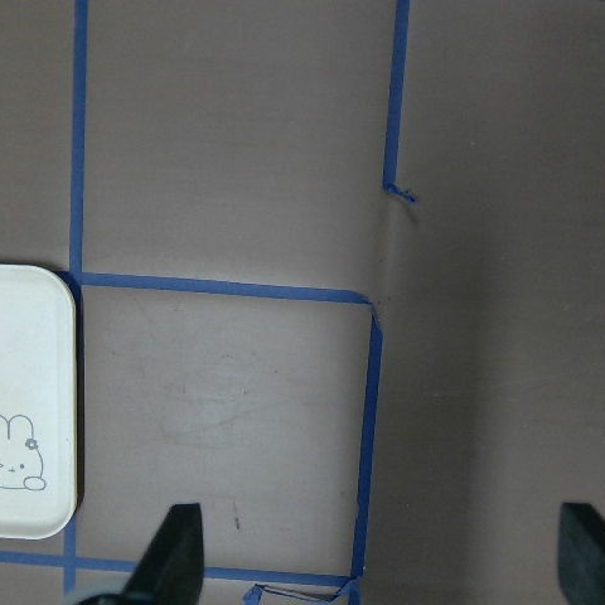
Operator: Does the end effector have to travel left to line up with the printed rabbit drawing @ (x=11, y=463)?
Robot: Yep.
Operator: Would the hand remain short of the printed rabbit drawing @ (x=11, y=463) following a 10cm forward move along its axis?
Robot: Yep.
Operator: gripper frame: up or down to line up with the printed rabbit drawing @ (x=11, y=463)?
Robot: Down.
